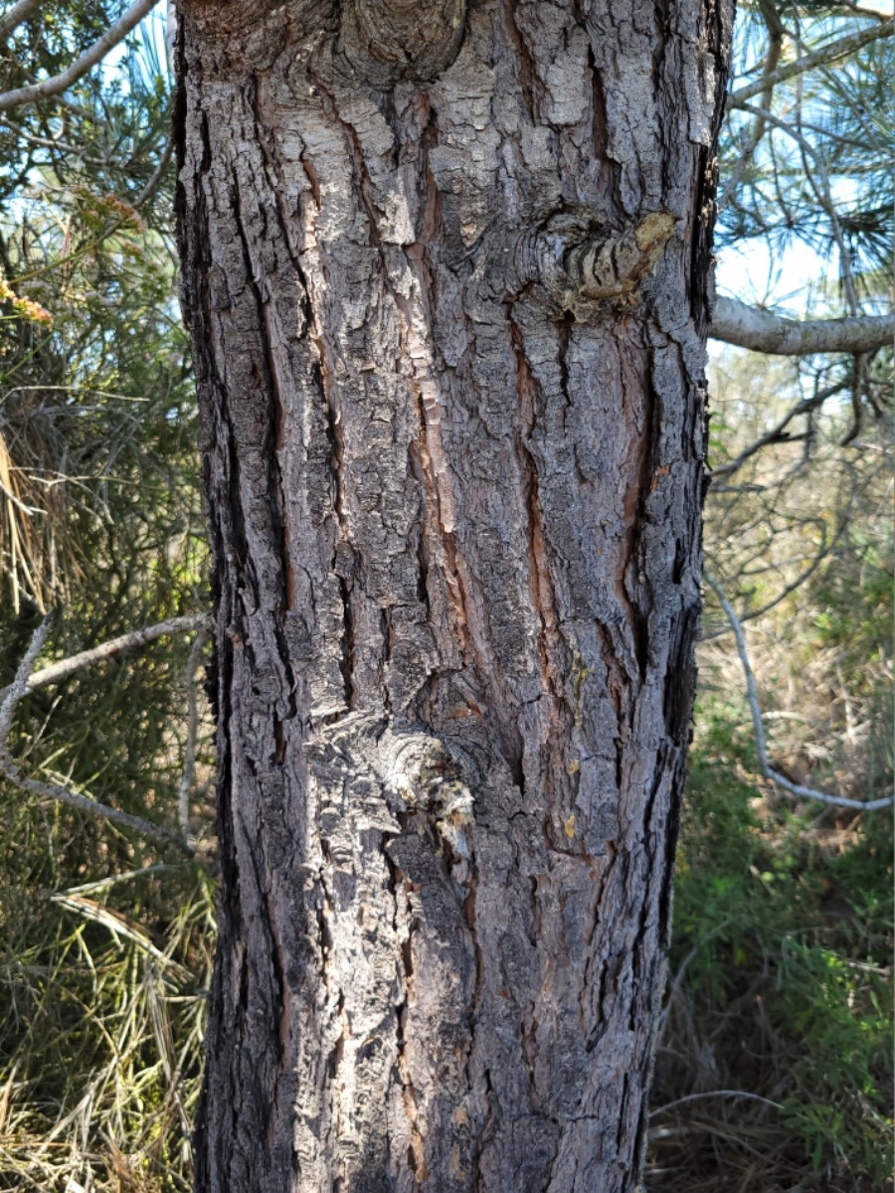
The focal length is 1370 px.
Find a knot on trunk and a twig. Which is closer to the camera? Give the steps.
Knot on trunk: at (591, 260), depth ≈ 67.0 cm
Twig: at (191, 736), depth ≈ 110.9 cm
Comparison: 67.0 < 110.9
Closer: knot on trunk
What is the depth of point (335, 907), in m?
0.759
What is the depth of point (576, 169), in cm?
69.4
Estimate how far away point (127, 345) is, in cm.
128.3
